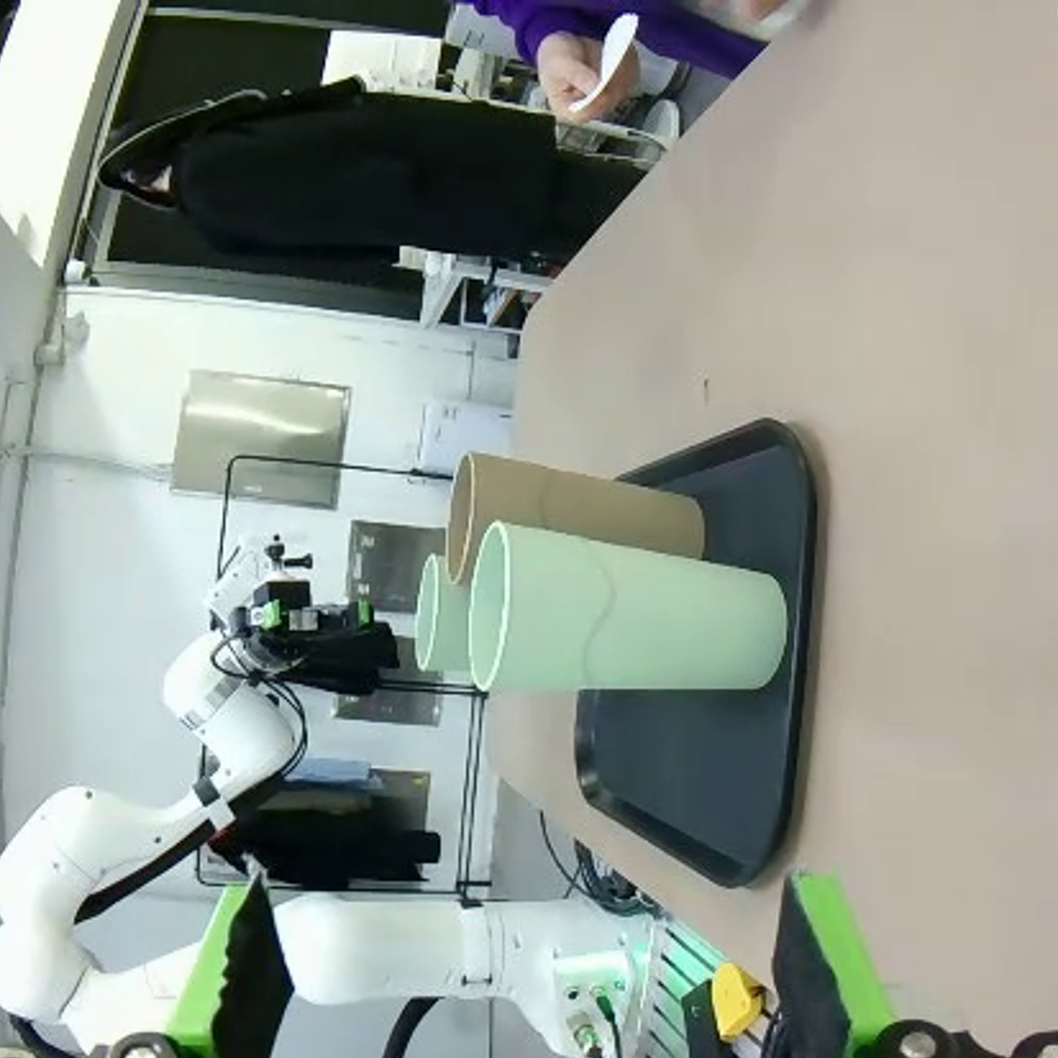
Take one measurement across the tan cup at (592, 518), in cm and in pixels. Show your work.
Physical span ≈ 16.6 cm
Edges: (449, 518), (700, 518)
Span in the image = 700 − 449 = 251 px
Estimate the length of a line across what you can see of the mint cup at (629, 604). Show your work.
Physical span ≈ 7.1 cm
Edges: (620, 687), (635, 550)
Span in the image = √((635 − 620)² + (687 − 550)²) = 138 px
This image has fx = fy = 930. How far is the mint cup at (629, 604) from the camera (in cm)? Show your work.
Depth = focal length × physical span / span in the image = 930 × 7.1 / 138 = 47.8 cm
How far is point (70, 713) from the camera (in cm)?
394.3
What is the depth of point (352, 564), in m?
4.271
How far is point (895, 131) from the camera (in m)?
0.394
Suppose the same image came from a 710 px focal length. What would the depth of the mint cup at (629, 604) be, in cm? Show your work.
Depth = focal length × physical span / span in the image = 710 × 7.1 / 138 = 36.5 cm
